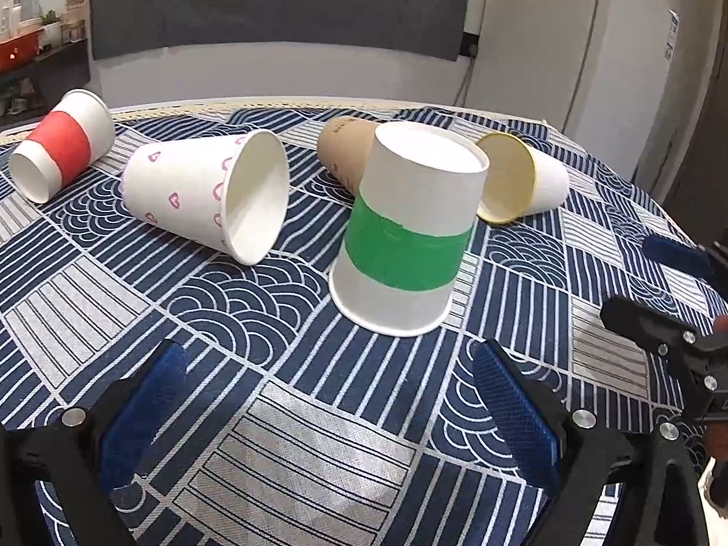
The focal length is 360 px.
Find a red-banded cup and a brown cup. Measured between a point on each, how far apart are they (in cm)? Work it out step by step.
Red-banded cup: at (58, 145), depth ≈ 21.6 cm
Brown cup: at (342, 150), depth ≈ 24.8 cm
Offset in the image plane ≈ 22.4 cm
Depth offset = 24.8 − 21.6 = 3.2 cm
Distance = √(offset in the image plane² + depth offset²) = √(22.4² + 3.2²) = 22.6 cm
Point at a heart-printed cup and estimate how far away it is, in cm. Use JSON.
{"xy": [207, 195], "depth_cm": 16.4}
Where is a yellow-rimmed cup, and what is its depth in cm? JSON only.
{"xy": [522, 181], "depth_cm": 23.9}
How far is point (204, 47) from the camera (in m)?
0.852
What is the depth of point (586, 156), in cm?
45.6
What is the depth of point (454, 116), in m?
0.458
